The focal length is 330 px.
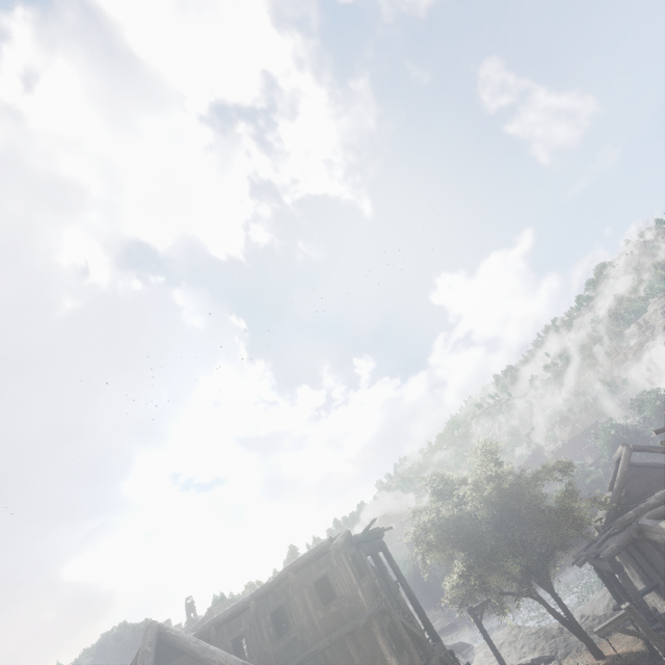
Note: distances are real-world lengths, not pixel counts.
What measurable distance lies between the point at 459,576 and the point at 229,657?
19845 millimetres

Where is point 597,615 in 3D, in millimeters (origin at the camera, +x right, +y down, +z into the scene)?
(19362, 20650, 24250)

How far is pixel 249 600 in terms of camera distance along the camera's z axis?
48.5 ft

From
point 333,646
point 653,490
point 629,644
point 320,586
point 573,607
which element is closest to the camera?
point 333,646

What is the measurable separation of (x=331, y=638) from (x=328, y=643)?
263mm

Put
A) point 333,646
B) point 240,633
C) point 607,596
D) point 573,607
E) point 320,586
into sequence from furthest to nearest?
point 573,607, point 607,596, point 320,586, point 240,633, point 333,646

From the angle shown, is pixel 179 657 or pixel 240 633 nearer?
pixel 179 657

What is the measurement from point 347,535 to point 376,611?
11.2 feet

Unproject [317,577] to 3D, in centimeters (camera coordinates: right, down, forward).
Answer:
(-64, 1035, 1406)

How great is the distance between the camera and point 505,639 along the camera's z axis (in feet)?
92.6

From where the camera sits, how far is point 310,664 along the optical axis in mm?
12883

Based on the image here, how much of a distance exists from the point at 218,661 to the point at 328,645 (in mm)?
5088

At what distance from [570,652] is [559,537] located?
10.2 meters

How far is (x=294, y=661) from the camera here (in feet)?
42.9

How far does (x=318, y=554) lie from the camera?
14.5 metres

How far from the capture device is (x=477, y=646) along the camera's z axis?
30.9 meters

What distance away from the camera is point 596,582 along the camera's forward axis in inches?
1578

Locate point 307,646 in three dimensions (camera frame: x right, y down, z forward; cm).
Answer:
(-101, 1249, 1321)

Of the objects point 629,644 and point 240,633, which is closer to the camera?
point 240,633

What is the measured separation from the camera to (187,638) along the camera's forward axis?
10523 millimetres

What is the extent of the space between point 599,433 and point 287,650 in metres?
60.8

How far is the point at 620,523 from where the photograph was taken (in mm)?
16766
